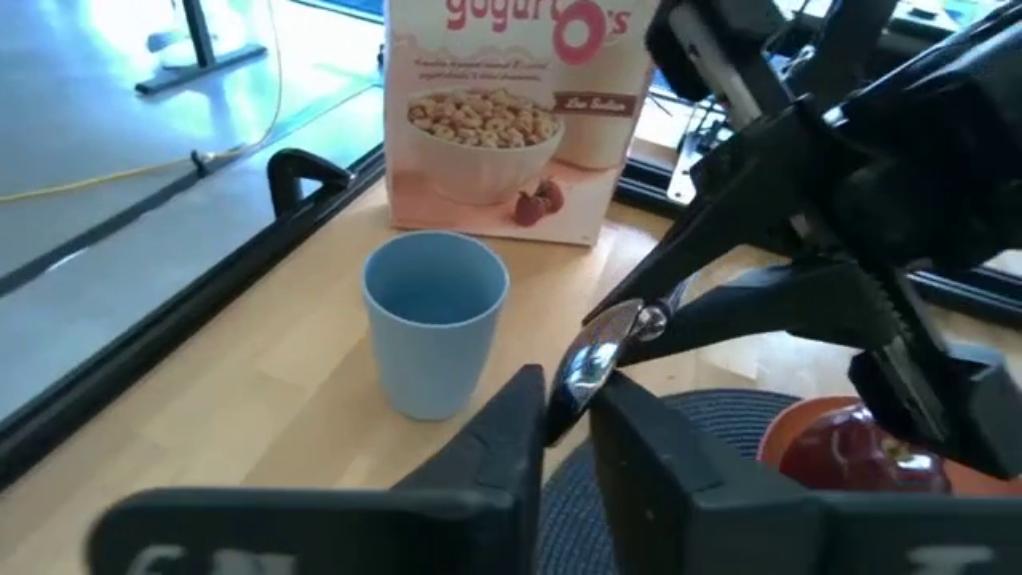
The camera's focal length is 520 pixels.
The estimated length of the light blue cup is 11 centimeters.
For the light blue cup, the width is 6 centimeters.
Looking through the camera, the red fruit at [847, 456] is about 26 centimeters away.
